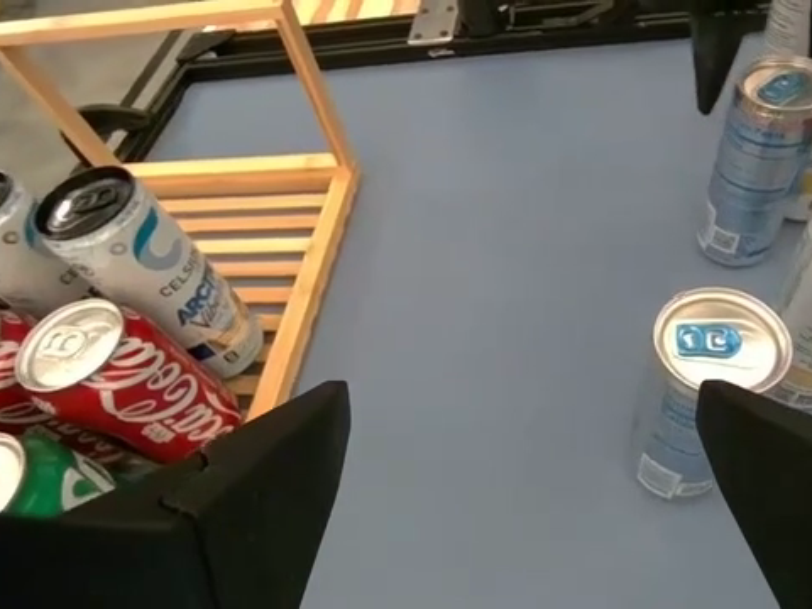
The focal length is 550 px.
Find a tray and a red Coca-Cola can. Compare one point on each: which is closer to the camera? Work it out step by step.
Tray: at (290, 186), depth: about 50.6 cm
Red Coca-Cola can: at (105, 373), depth: about 26.4 cm
Depths: 26.4 < 50.6
Closer: red Coca-Cola can
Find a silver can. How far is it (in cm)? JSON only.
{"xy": [723, 340], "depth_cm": 21.9}
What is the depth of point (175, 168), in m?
0.519
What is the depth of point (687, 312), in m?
0.230
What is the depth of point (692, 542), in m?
0.295
